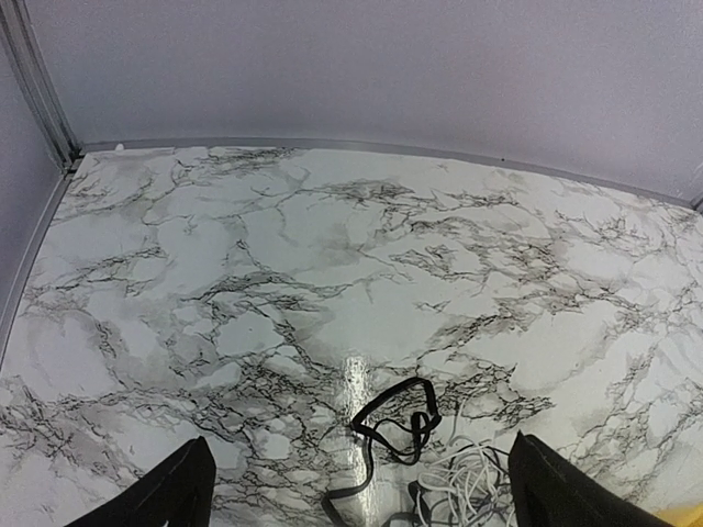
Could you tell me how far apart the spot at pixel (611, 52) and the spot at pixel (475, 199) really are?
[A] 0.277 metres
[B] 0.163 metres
[A] 0.277 metres
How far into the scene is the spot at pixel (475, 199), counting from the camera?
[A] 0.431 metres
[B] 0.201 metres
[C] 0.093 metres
[A] 0.431 metres
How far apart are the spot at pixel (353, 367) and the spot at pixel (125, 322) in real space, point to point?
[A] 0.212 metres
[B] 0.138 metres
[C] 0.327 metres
[A] 0.212 metres
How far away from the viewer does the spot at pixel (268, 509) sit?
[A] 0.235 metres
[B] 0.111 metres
[A] 0.235 metres
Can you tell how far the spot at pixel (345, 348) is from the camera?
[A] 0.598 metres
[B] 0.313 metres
[B] 0.313 metres
